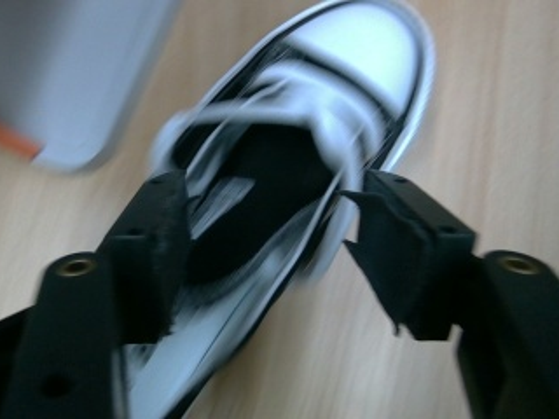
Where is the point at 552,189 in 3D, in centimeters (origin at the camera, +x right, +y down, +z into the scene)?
(13.5, -1.0, 19.8)

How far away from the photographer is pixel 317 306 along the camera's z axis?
0.185 metres

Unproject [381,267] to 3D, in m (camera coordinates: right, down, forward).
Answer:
(0.026, 0.015, 0.099)

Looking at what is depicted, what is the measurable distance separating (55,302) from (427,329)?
75mm

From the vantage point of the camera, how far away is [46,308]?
60 mm

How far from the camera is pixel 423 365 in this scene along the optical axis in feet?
0.598

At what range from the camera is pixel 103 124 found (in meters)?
0.192

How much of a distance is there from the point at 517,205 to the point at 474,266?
0.461ft

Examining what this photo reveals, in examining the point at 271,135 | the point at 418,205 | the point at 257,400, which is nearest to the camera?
the point at 418,205

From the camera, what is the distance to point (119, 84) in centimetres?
19.7

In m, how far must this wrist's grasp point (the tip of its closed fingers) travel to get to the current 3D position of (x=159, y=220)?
0.036

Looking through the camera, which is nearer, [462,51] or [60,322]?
[60,322]

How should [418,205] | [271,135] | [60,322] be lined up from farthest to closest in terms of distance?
[271,135], [418,205], [60,322]

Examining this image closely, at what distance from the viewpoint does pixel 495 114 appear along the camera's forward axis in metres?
0.204

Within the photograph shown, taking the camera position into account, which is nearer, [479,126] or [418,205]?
[418,205]

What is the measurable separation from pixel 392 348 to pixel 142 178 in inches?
5.85

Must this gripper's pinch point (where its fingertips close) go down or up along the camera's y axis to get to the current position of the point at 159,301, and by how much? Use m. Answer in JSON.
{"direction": "down", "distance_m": 0.024}

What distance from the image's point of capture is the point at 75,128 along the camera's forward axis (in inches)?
7.53

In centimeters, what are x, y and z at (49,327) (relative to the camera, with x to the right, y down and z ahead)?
(-3.6, 1.8, 5.6)

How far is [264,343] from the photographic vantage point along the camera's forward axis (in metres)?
0.181

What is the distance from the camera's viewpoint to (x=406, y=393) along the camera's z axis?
18.0cm

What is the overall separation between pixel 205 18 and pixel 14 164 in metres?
0.131

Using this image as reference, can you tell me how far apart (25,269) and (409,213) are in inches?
7.32

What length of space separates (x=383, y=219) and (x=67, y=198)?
16.4cm

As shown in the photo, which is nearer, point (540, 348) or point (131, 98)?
point (540, 348)

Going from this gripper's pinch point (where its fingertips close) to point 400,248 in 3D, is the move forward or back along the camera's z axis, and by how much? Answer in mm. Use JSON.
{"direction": "back", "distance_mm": 18}

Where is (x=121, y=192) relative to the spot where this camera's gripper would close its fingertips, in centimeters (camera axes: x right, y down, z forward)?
(-7.8, -0.4, 8.2)
